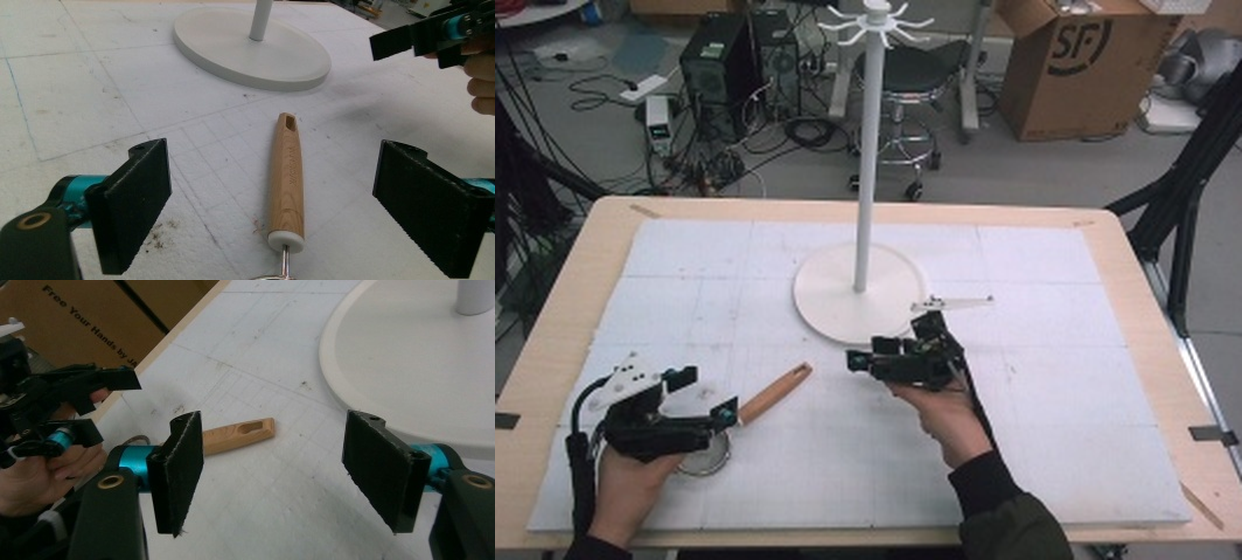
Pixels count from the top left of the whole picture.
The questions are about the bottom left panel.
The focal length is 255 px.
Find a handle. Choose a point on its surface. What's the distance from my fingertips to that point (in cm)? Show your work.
Where the fingertips would meet: pixel (267, 434), depth ≈ 11.2 cm
Handle: pixel (236, 436), depth ≈ 20.9 cm
Forward = object depth − fingertip depth = 20.9 − 11.2 = 9.7 cm
Right of the fingertips ≈ -1.8 cm
Down from the fingertips ≈ 0.8 cm
Distance = √(forward² + right² + down²) = √(9.7² + (-1.8)² + 0.8²) = 9.9 cm
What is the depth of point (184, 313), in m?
1.75
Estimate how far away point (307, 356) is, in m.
0.24
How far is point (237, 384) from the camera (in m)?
0.27
